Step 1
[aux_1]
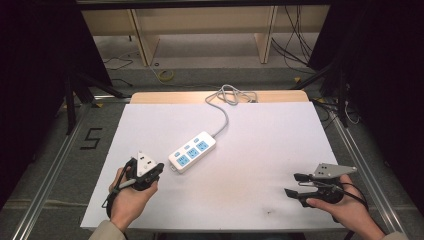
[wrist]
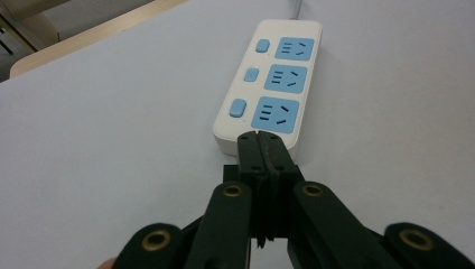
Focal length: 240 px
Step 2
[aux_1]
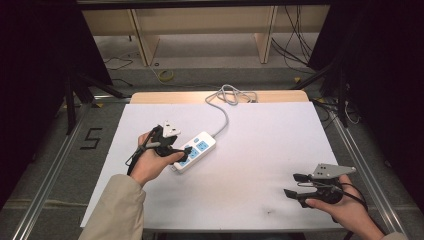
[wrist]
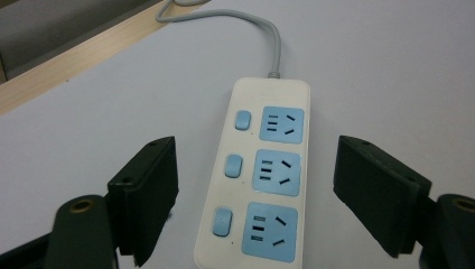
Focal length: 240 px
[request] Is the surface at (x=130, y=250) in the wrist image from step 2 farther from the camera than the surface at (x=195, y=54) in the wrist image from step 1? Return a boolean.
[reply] false
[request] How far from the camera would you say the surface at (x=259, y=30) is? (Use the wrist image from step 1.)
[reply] 27.1 cm
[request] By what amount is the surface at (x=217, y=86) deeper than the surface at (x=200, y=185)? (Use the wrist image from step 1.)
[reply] 6.4 cm
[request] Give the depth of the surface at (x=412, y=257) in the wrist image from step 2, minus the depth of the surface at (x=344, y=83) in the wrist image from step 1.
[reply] -7.7 cm
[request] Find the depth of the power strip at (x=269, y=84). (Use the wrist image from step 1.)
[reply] 22.1 cm
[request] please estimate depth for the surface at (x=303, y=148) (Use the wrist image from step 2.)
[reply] 18.9 cm
